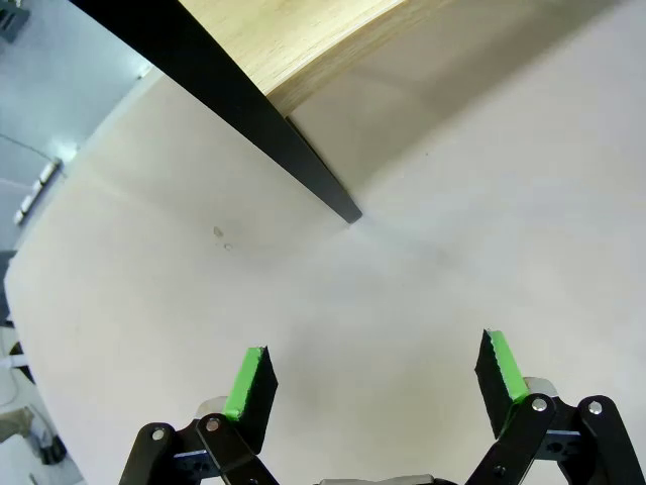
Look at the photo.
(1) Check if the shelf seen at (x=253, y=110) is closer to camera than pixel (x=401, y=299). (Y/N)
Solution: Y
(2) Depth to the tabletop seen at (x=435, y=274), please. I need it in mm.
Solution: Roughly 229 mm
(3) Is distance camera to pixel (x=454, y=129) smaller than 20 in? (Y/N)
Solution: Y
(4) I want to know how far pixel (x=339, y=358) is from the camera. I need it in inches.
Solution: Roughly 9 in
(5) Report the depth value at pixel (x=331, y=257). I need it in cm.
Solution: Roughly 25 cm
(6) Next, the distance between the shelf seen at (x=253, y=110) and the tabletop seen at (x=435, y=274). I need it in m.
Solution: Roughly 0.17 m
